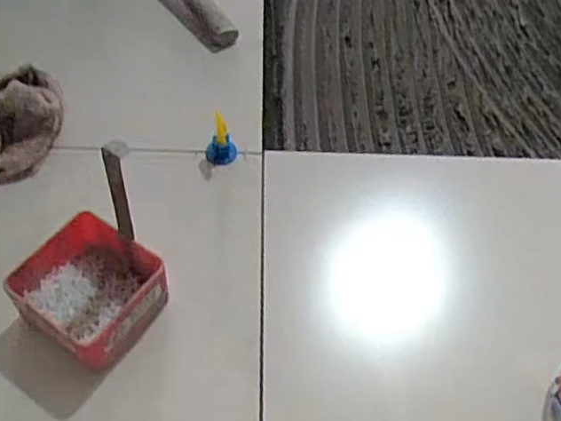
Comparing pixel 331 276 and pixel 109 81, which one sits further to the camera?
pixel 109 81

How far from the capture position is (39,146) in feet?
2.07

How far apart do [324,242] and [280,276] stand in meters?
0.07

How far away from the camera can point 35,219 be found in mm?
596

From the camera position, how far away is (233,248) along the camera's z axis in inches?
24.75

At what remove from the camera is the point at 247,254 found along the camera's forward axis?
24.89 inches

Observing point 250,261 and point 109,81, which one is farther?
point 109,81

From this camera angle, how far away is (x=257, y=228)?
648 mm

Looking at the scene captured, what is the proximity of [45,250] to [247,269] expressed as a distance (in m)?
0.19

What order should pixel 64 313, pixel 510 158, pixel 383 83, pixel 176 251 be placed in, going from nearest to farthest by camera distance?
pixel 64 313
pixel 176 251
pixel 510 158
pixel 383 83

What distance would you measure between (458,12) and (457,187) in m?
0.29

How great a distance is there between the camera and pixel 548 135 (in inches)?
28.68

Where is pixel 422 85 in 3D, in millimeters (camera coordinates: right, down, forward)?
(172, -152, 776)

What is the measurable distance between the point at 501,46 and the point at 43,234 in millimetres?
609

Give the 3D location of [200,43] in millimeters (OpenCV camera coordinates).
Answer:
(-100, -209, 792)

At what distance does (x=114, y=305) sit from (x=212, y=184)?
16.7 cm

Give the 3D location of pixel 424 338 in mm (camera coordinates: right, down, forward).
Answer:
(176, 156, 777)

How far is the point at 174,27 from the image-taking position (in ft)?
2.62

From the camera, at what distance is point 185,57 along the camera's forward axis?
2.637ft

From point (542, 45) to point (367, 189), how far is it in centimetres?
32.8

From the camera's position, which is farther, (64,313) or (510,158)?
(510,158)

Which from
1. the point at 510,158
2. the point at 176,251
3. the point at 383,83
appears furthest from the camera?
the point at 383,83

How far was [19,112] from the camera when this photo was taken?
60.6cm
